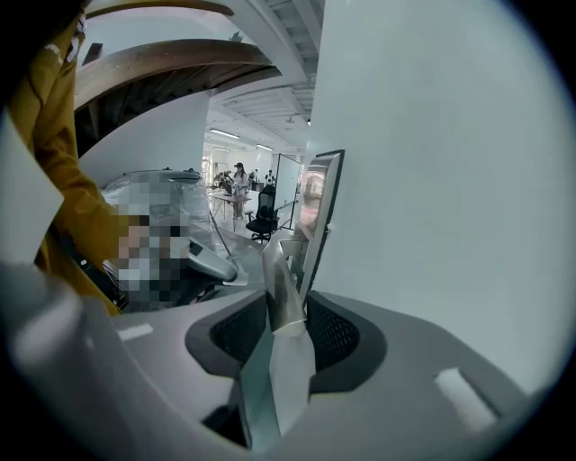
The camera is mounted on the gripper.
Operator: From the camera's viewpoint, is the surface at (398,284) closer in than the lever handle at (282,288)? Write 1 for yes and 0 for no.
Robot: 1
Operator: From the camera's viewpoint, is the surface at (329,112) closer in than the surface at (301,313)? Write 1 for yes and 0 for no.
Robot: 0
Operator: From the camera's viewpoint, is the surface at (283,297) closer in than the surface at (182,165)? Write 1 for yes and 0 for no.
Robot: 1
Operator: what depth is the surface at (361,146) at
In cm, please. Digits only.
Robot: 10
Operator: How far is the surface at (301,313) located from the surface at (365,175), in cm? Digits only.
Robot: 12
